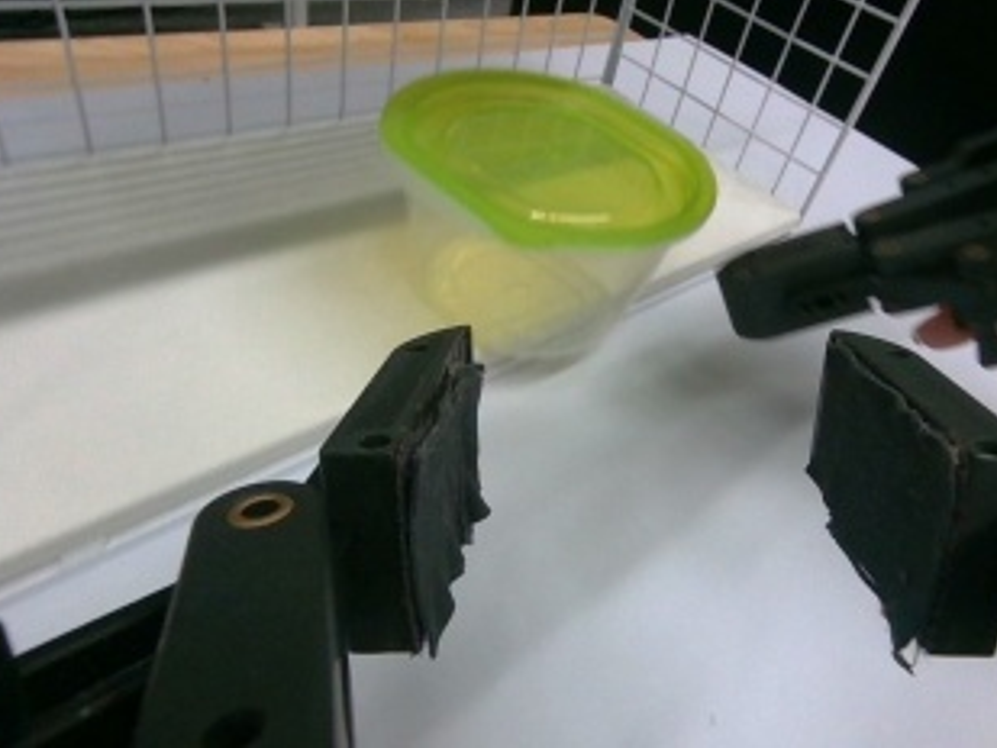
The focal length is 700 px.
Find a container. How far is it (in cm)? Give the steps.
Position in the image: (563, 188)
Edge pixels: (405, 87), (635, 290)
Span in pixels = √((635 - 405)² + (290 - 87)²) = 307 px
Physical span ≈ 9.7 cm
Distance = focal length · physical span / span in pixels = 700 · 9.7 / 307 = 22.1 cm
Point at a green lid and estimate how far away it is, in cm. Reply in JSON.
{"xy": [530, 143], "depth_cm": 23.9}
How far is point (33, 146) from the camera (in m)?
0.25
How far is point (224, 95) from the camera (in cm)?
30.1
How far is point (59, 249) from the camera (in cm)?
22.1
